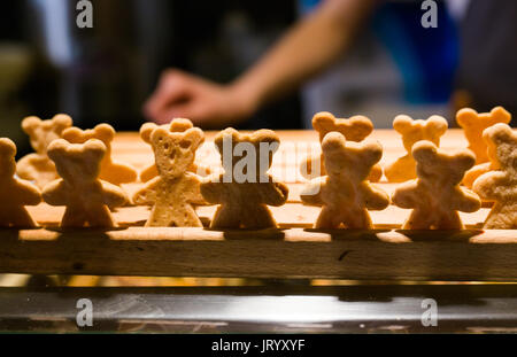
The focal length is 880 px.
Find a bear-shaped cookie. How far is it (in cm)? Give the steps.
Pixel: (245, 180)
Edge pixels: (241, 227), (248, 134)
Apparent size = √((248 − 241)² + (227 − 134)²) = 93 px
True size ≈ 6.5 cm
Distance = focal length × true size ÷ apparent size = 880 × 6.5 ÷ 93 = 61.5 cm
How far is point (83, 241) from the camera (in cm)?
61.2
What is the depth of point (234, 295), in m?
0.586
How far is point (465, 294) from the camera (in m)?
0.582
